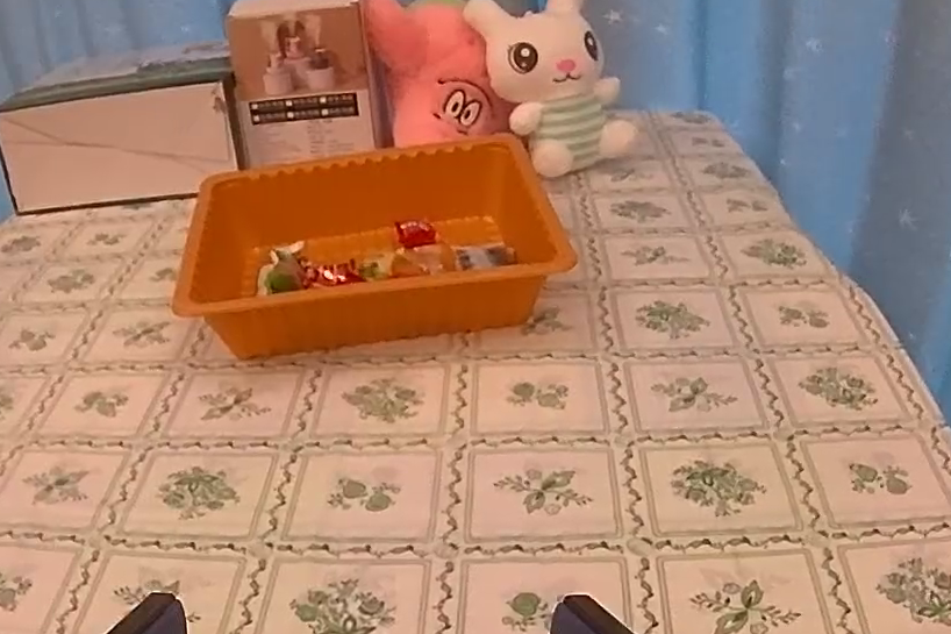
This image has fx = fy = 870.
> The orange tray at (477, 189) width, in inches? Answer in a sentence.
The width of the orange tray at (477, 189) is 10.8 inches.
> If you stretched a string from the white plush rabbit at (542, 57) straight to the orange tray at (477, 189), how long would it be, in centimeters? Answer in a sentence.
Going straight from the white plush rabbit at (542, 57) to the orange tray at (477, 189) covers 15.6 centimeters.
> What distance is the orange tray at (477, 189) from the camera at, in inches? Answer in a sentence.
Looking through the camera, the orange tray at (477, 189) is about 28.7 inches away.
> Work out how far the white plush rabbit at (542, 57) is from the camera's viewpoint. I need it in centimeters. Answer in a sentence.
The white plush rabbit at (542, 57) is at a depth of 75.5 centimeters.
